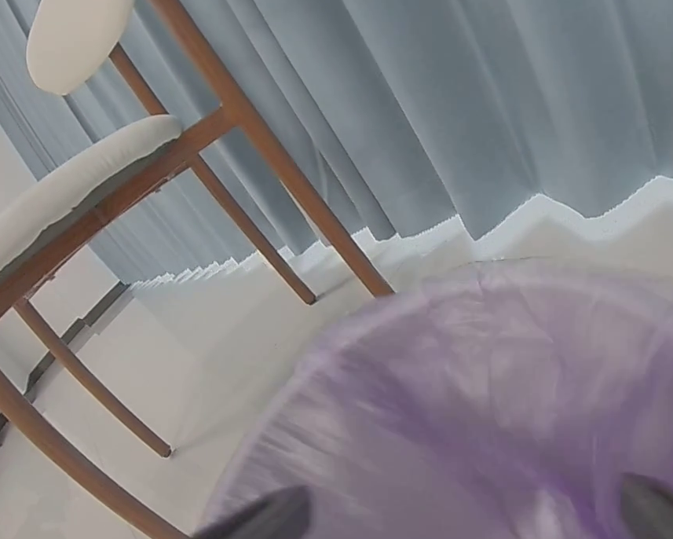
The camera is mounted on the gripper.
pixel (319, 141) compared to pixel (466, 23), nearer: Pixel (466, 23).
nearer of pixel (233, 251) and pixel (489, 287): Pixel (489, 287).
pixel (581, 37) depth (from camera): 38 cm.
Euclidean pixel (581, 37)–pixel (251, 122): 39 cm.
real distance pixel (658, 185) to pixel (233, 251): 121 cm.
dist pixel (466, 23) to pixel (319, 141): 33 cm.
